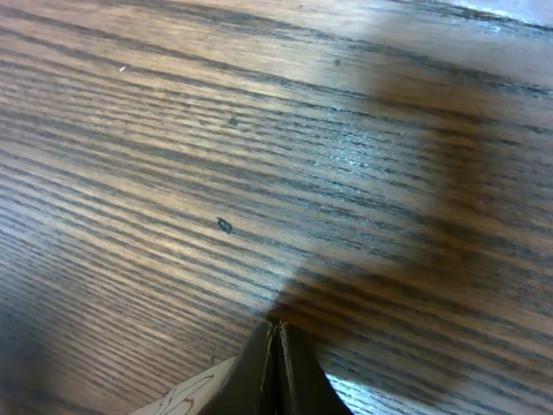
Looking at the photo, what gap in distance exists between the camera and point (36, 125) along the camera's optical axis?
0.111 meters

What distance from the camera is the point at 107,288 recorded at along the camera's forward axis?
11.7 cm

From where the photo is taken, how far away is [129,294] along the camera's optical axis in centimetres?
11.4

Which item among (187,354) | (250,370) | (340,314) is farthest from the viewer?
(187,354)

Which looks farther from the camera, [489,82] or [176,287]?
[176,287]

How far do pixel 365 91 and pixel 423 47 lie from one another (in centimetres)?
1.3

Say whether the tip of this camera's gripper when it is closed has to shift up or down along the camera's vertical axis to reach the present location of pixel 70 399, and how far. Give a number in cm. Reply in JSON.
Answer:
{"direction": "down", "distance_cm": 3.7}

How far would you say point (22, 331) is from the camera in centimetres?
13.8

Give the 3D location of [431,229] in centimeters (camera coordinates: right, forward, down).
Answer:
(3.3, 7.9, 0.5)

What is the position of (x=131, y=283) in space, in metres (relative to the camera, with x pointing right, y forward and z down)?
(-0.044, 0.112, 0.023)

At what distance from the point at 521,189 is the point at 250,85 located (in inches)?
2.36

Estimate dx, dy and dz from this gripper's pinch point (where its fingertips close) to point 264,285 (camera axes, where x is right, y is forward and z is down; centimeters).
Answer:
(-0.2, 0.1, -1.4)

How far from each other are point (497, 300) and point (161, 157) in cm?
8.5

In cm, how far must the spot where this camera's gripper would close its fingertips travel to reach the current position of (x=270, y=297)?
1.1

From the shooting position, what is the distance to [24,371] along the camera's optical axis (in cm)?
14.3

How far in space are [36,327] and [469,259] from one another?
14.3 centimetres

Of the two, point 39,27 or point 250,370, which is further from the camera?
point 39,27

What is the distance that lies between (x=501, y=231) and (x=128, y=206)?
0.093 metres

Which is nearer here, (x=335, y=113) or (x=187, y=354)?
(x=335, y=113)

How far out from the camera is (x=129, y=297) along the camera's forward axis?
0.375 feet

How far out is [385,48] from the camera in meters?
0.074

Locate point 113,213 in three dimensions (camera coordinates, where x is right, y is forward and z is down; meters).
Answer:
(-0.048, 0.109, 0.002)

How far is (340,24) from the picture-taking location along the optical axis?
0.076m

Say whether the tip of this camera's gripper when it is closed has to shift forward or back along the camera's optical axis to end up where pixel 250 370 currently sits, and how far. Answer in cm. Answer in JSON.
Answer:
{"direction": "back", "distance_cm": 2.8}

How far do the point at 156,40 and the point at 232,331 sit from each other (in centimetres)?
7.8

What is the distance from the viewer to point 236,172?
92 mm

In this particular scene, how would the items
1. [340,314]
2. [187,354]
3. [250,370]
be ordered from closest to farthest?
[250,370] → [340,314] → [187,354]
